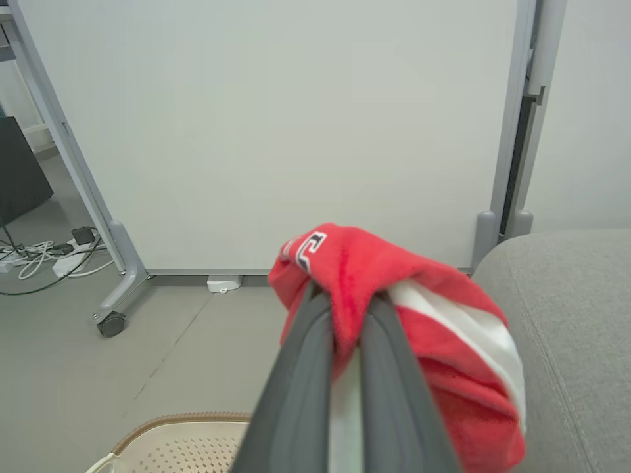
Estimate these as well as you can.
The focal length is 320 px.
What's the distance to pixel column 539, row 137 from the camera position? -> Around 57.7 centimetres.
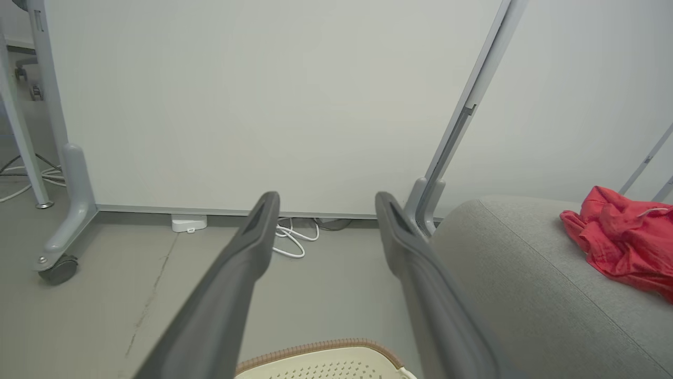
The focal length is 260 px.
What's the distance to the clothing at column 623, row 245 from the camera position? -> Around 38.4 centimetres.
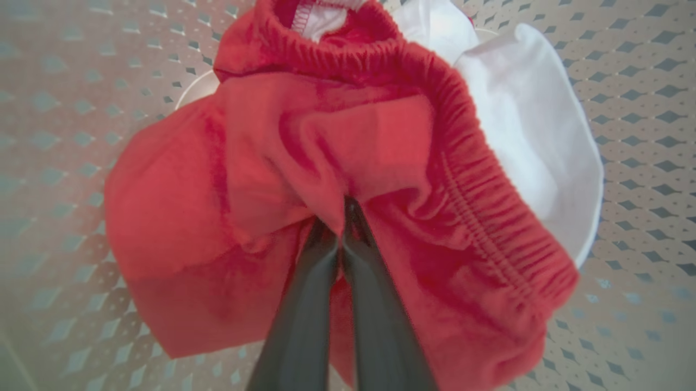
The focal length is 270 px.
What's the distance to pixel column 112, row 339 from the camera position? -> Around 10.0 centimetres.
